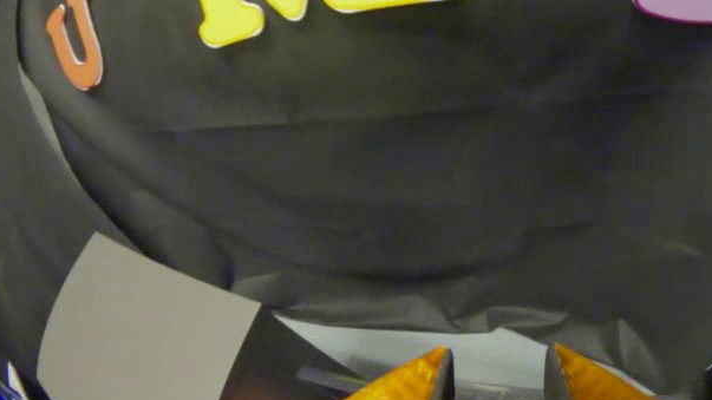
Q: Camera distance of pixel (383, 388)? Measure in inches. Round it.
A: 4 in
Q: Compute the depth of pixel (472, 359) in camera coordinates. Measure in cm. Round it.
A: 100 cm
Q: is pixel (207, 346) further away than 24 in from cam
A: no
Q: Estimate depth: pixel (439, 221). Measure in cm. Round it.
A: 68 cm
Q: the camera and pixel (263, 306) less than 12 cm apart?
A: no
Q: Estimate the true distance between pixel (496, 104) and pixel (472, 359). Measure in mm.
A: 902 mm
